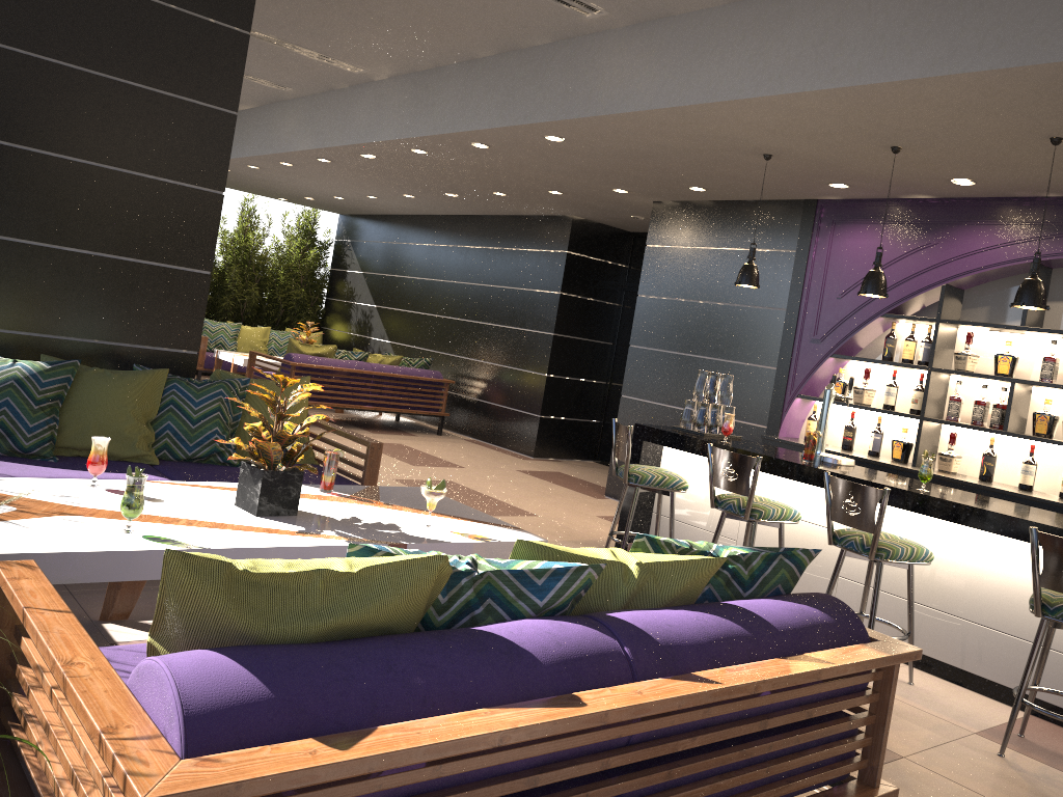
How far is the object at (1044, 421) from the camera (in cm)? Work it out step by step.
Endpoints: (1048, 398), (1048, 438)
Physical size: about 25.0 cm
Size in the image = 438 - 398 = 40 px
Focal length: about 920 px
Distance = focal length * physical size / size in the image = 920 * 25.0 / 40 = 575.0 cm
